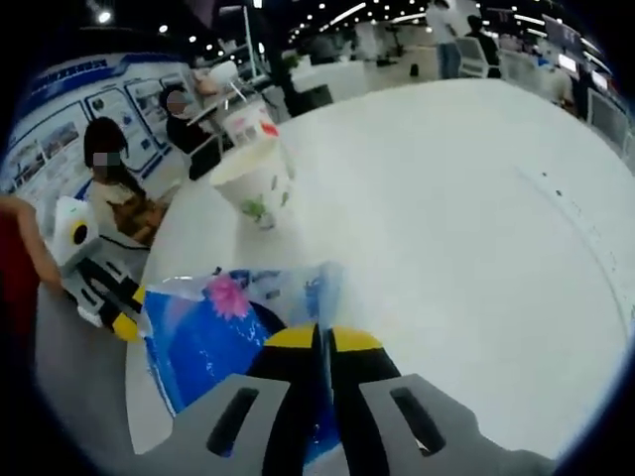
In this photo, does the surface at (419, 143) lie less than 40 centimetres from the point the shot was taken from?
yep

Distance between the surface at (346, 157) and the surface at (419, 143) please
10.3 centimetres

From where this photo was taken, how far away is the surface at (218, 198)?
31.8 centimetres

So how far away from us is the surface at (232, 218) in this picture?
26.2 centimetres

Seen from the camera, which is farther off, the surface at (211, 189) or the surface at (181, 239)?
the surface at (211, 189)

